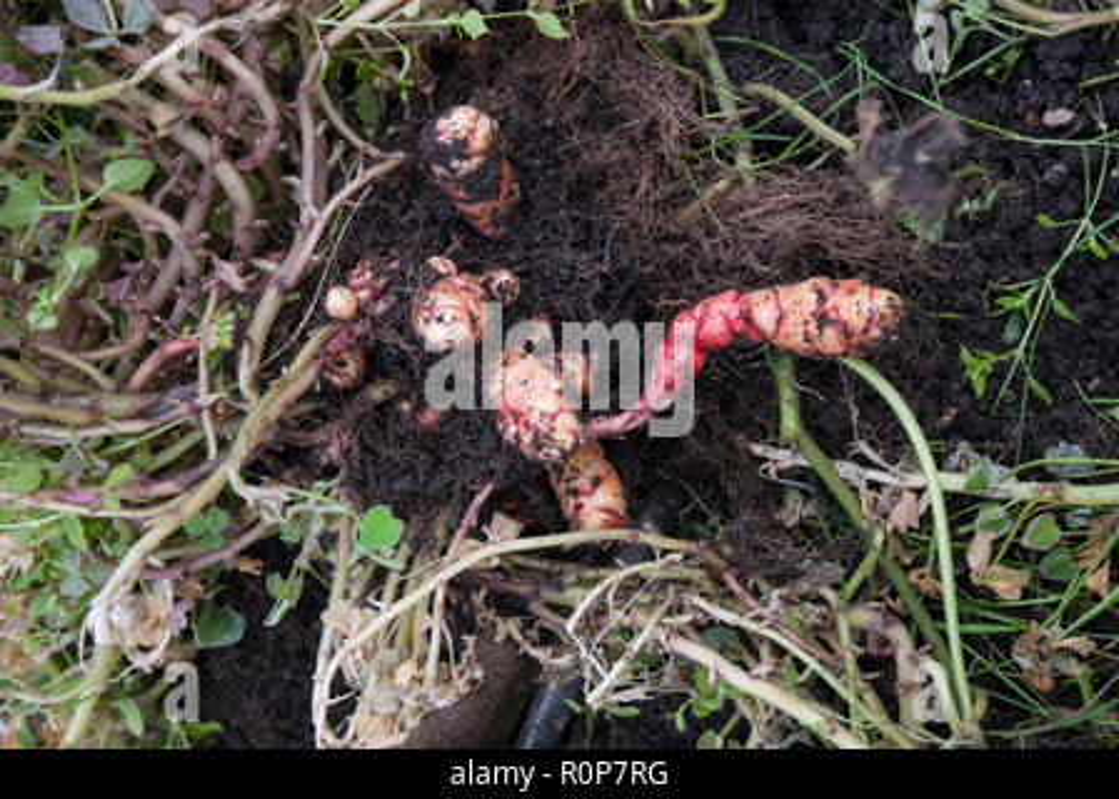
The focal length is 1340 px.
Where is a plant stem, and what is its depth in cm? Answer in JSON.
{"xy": [935, 523], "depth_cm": 42.9}
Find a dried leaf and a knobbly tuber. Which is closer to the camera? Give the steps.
Dried leaf: pixel (907, 163), depth ≈ 40.7 cm
Knobbly tuber: pixel (765, 325), depth ≈ 45.0 cm
Depths: 40.7 < 45.0
Answer: dried leaf
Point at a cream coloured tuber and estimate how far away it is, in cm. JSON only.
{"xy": [590, 490], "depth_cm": 47.5}
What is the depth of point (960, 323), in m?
0.472
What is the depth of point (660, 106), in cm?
48.1
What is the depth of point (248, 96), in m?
0.459
